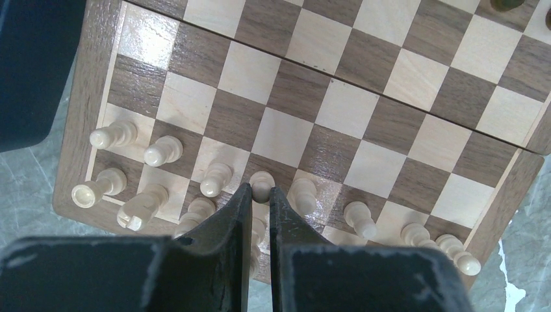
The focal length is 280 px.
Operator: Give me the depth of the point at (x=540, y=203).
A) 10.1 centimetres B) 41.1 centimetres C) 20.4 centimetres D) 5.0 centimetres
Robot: C) 20.4 centimetres
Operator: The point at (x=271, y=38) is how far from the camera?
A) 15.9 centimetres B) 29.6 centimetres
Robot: A) 15.9 centimetres
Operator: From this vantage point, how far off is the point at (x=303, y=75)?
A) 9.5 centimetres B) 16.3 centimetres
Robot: B) 16.3 centimetres
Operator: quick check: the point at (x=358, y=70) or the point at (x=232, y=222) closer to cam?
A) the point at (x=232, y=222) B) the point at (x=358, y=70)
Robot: A) the point at (x=232, y=222)
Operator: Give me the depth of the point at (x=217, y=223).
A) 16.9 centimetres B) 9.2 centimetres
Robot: B) 9.2 centimetres
